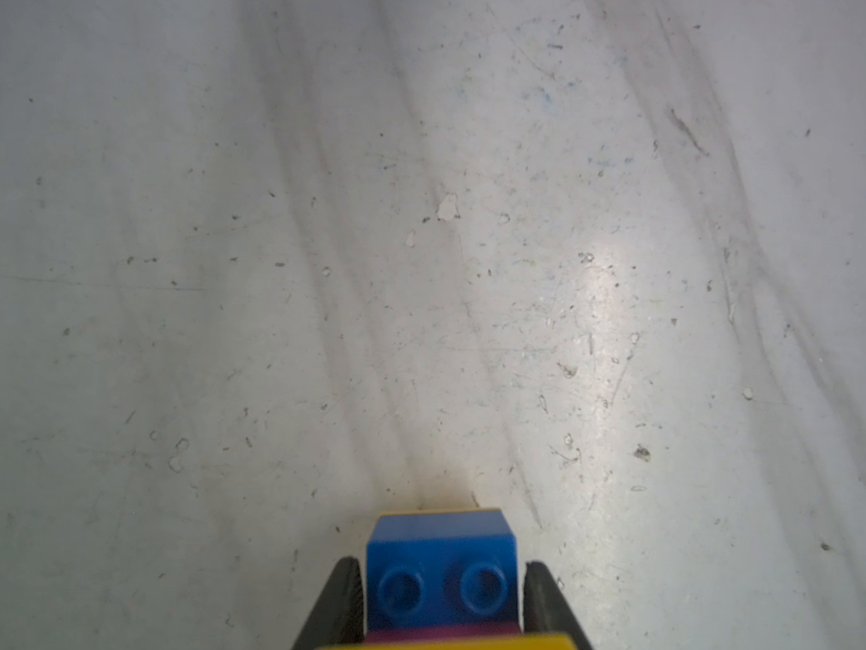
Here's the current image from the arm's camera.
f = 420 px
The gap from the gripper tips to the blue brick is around 0.8 cm.
